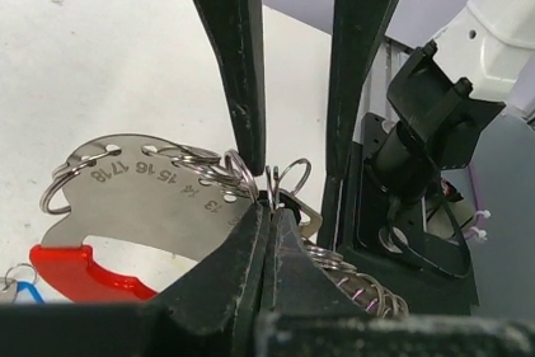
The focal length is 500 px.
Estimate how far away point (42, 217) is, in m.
0.345
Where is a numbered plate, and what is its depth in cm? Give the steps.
Position in the image: (136, 198)
Edge pixels: (64, 187), (250, 205)
Apparent size = sqrt((250 - 64)^2 + (205 - 187)^2) = 187 px
Real size ≈ 5.4 cm
Depth = focal length * real size / apparent size = 500 * 5.4 / 187 = 14.4 cm
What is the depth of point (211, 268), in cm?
9.5
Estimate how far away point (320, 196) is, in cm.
46.8
